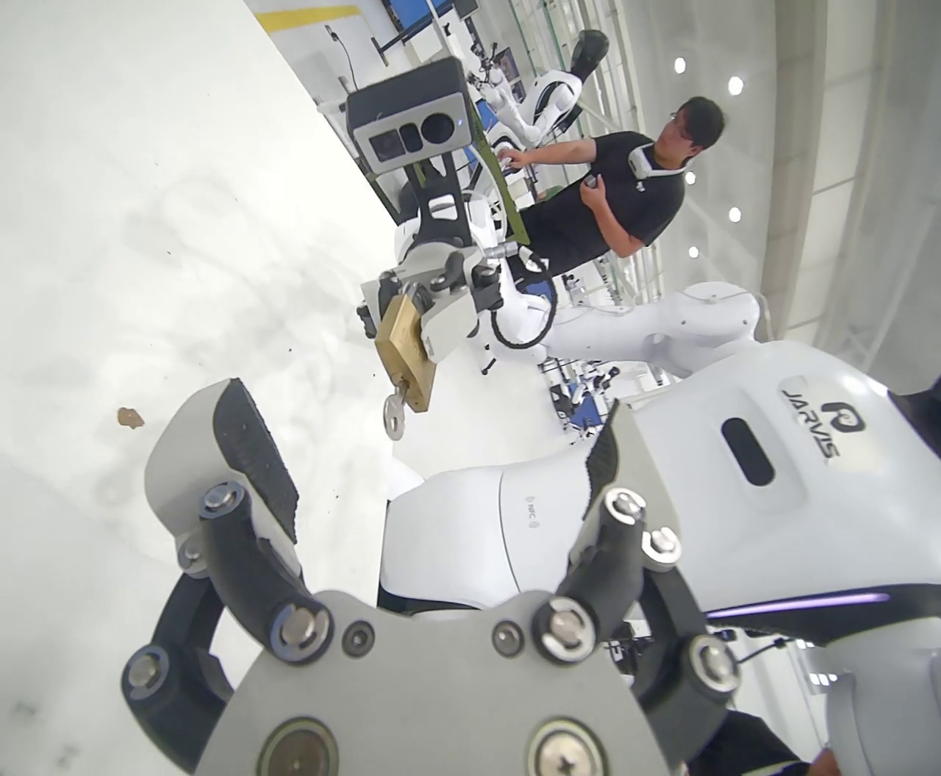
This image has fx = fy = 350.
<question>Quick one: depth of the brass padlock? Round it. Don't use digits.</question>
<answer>Fifteen centimetres</answer>
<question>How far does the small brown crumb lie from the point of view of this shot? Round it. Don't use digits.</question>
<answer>Nineteen centimetres</answer>
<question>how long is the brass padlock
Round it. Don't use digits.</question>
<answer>Five centimetres</answer>
